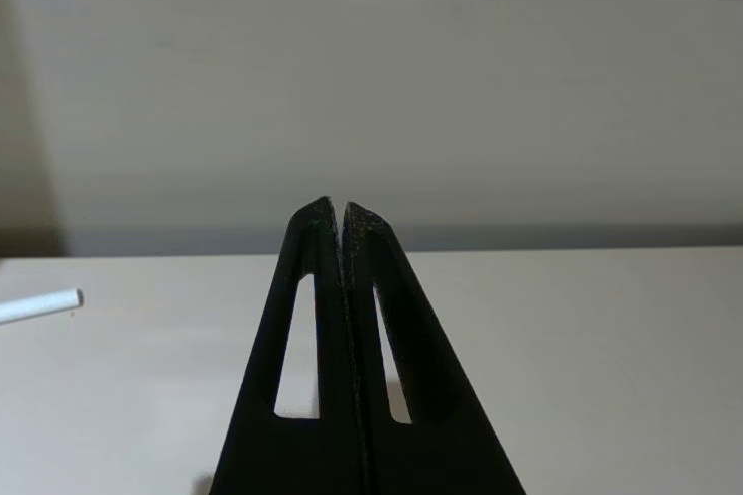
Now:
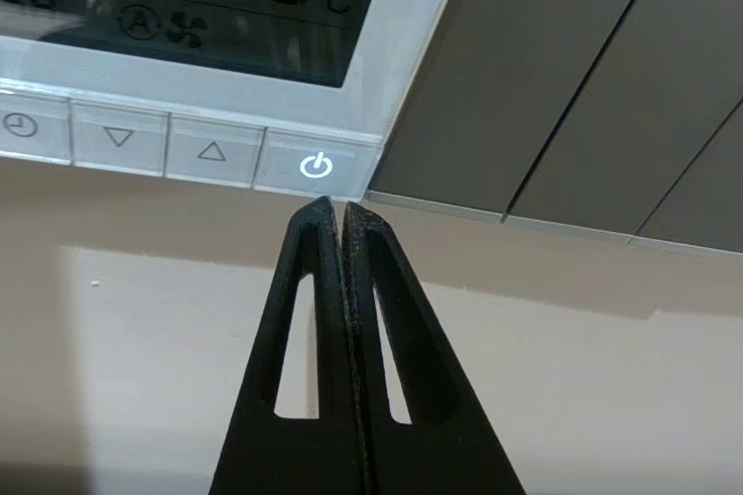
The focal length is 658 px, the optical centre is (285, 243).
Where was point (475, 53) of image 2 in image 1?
out of view
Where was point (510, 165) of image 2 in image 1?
out of view
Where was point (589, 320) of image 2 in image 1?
[453, 3]
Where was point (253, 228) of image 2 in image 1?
out of view
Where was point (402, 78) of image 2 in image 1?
out of view
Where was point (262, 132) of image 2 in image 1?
out of view
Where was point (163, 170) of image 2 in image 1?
out of view
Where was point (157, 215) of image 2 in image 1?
out of view
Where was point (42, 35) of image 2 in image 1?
out of view
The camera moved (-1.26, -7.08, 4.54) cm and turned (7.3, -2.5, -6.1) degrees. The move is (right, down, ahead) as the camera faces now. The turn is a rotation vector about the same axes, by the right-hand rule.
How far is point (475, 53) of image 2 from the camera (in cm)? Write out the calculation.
In image 1: out of view, so can't triangulate
Estimated depth ≈ 10.9 cm
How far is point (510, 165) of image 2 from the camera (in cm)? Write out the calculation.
In image 1: out of view, so can't triangulate
Estimated depth ≈ 12.6 cm
